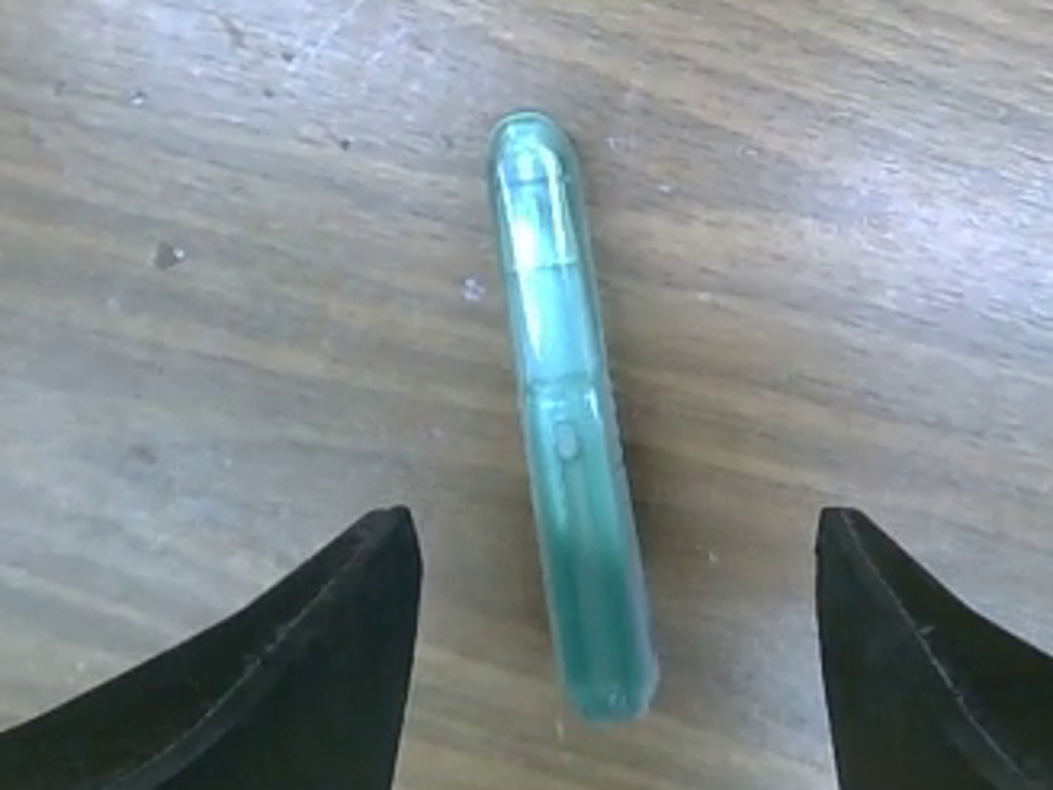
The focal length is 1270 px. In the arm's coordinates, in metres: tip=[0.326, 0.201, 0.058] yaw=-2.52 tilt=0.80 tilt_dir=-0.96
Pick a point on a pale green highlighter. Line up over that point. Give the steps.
Pale green highlighter: pixel (595, 579)
Spot straight below the gripper: (616, 507)
Gap right in the picture ≈ -0.002 m
Gap up in the picture ≈ -0.010 m
Picture right, in the arm's axes = (cos(yaw), sin(yaw)) = (cos(-2.52), sin(-2.52)) = (-0.813, -0.582)
Picture up, in the arm's axes = (-sin(yaw), cos(yaw)) = (0.582, -0.813)
Move = gap right · picture right + gap up · picture up = -0.002 · (-0.813, -0.582) + (-0.010) · (0.582, -0.813) = (-0.004, 0.009) m
New position = tip + move = (0.326, 0.201) + (-0.004, 0.009) = (0.322, 0.210) m
Distance to move = √((-0.004)² + 0.009²) = 0.010 m
Lined up to begin with (within 0.02 m)? 0.010 < 0.02, so yes
